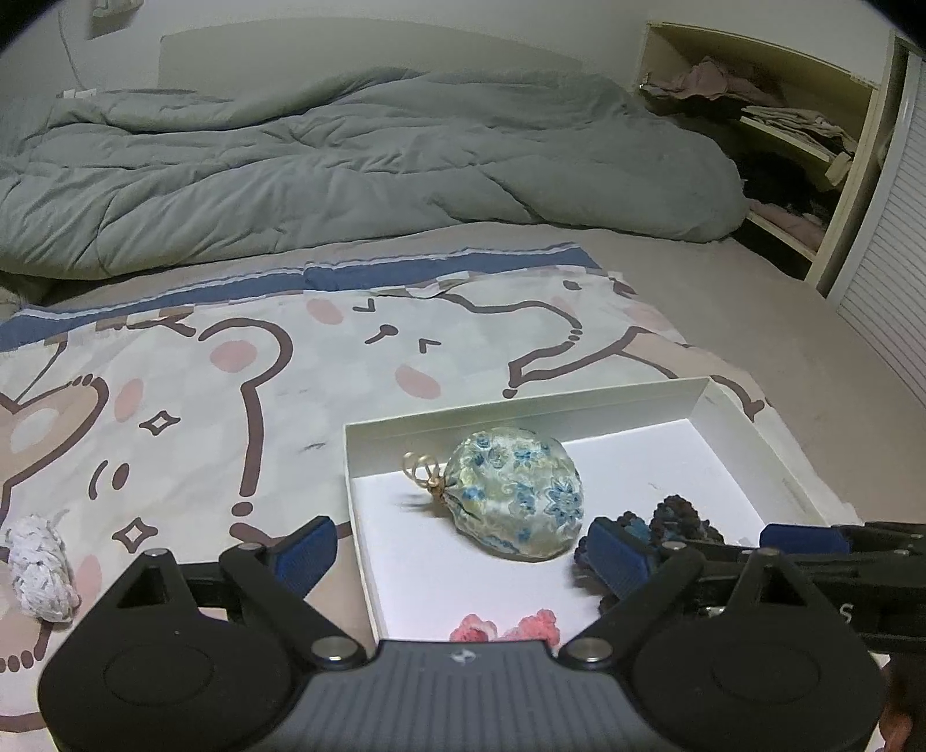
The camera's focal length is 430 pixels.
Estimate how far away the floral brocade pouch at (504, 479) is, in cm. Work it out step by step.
Real size: about 9.2 cm
Edge pixels: (473, 433), (557, 556)
Size in pixels = sqrt((557 - 473)^2 + (556 - 433)^2) = 149 px
Distance from the camera = focal length * real size / size in pixels = 430 * 9.2 / 149 = 26.6 cm
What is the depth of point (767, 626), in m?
0.055
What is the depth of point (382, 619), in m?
0.213
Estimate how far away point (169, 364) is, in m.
0.320
